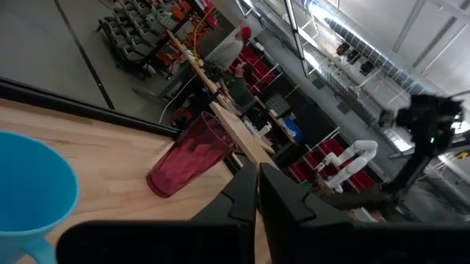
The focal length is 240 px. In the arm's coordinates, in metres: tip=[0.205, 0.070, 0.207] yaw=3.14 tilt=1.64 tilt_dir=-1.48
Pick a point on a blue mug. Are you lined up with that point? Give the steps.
Blue mug: at (29, 192)
Where the gripper would land if lowered vertically: below the image
Offset right in the image ≈ -0.081 m
Offset up in the image ≈ 0.082 m
Image right, in the arm's axes = (cos(yaw), sin(yaw)) = (cos(3.14), sin(3.14)) = (-1.000, 0.002)
Image up, in the arm's axes = (-sin(yaw), cos(yaw)) = (-0.002, -1.000)
Move = offset right × image right + offset up × image up = -0.081 × (-1.000, 0.002) + 0.082 × (-0.002, -1.000) = (0.081, -0.082) m
Target = tip + move = (0.205, 0.070) + (0.081, -0.082) = (0.286, -0.012) m
Length of the move = √(0.081² + (-0.082)²) = 0.115 m
Lined up (within 0.02 m)? 0.115 ≥ 0.02, so no
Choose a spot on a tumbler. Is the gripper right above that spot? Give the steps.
Tumbler: at (191, 158)
Where the gripper would land if lowered vertically: below the image
Offset right in the image ≈ 0.012 m
Offset up in the image ≈ 0.283 m
Image right, in the arm's axes = (cos(yaw), sin(yaw)) = (cos(3.14), sin(3.14)) = (-1.000, 0.002)
Image up, in the arm's axes = (-sin(yaw), cos(yaw)) = (-0.002, -1.000)
Move = offset right × image right + offset up × image up = 0.012 × (-1.000, 0.002) + 0.283 × (-0.002, -1.000) = (-0.013, -0.283) m
Target = tip + move = (0.205, 0.070) + (-0.013, -0.283) = (0.192, -0.213) m
Length of the move = √((-0.013)² + (-0.283)²) = 0.283 m
Lined up (within 0.02 m)? 0.283 ≥ 0.02, so no
